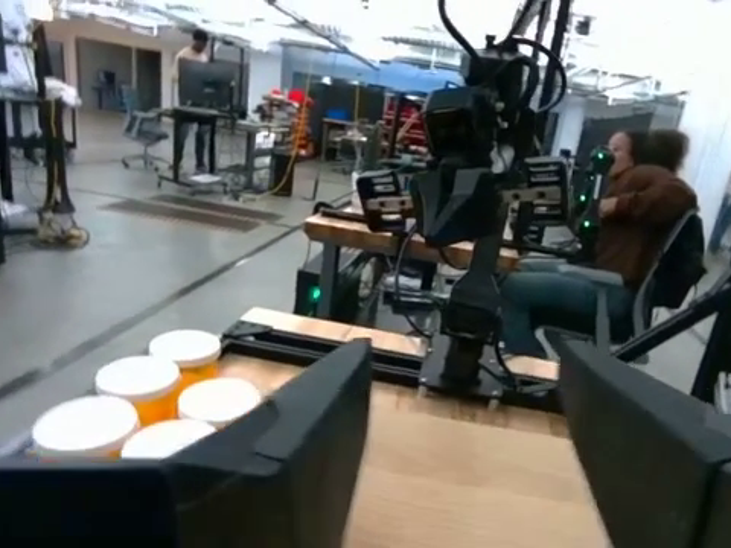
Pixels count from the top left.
tool tip to the white cap at pixel <82, 431> along axis = 10.7 centimeters.
finger alignment to the white cap at pixel <82, 431> = Left 18.5 centimeters and down 10.1 centimeters.
